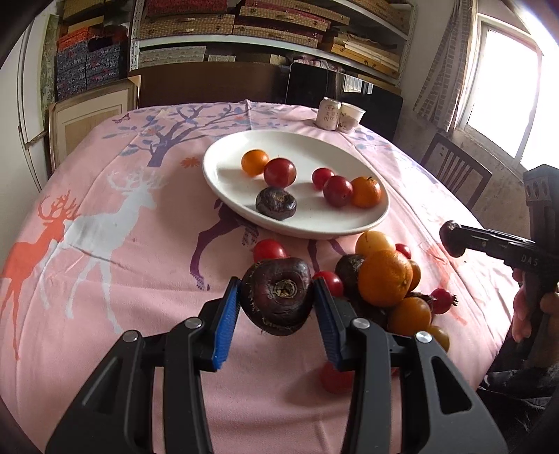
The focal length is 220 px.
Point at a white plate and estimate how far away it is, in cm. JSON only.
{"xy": [315, 219], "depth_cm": 24.6}
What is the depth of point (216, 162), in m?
0.267
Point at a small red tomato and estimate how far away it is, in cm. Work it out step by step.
Position in the image: (338, 189)
Edges: (326, 180), (349, 202)
Apparent size = √((349 − 326)² + (202 − 180)²) = 32 px
Physical size ≈ 3.9 cm
Distance = focal length × physical size / apparent size = 220 × 3.9 / 32 = 26.8 cm
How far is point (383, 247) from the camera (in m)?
0.192
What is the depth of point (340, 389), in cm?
11.2
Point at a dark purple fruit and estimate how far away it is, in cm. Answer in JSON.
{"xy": [276, 300], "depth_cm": 10.4}
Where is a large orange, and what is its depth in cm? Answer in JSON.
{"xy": [385, 276], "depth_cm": 13.7}
